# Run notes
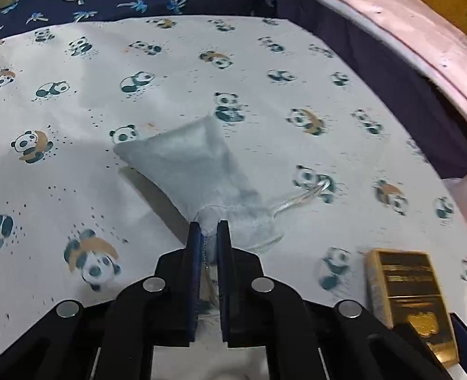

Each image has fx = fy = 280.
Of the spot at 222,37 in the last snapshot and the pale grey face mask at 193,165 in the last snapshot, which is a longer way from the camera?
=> The spot at 222,37 in the last snapshot.
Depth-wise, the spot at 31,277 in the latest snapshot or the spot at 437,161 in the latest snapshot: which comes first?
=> The spot at 31,277 in the latest snapshot.
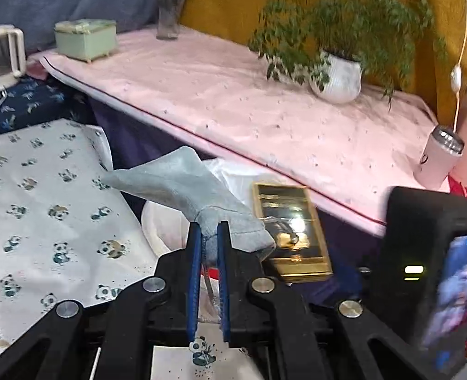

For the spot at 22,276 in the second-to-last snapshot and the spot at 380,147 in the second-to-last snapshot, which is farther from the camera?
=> The spot at 380,147 in the second-to-last snapshot.
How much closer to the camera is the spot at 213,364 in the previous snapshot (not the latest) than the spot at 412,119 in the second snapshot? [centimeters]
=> 65.1 cm.
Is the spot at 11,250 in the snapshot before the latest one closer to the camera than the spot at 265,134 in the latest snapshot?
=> Yes.
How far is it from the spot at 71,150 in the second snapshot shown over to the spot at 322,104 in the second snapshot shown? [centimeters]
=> ~64.5 cm.
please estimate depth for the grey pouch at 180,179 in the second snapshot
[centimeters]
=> ~15.4 cm.
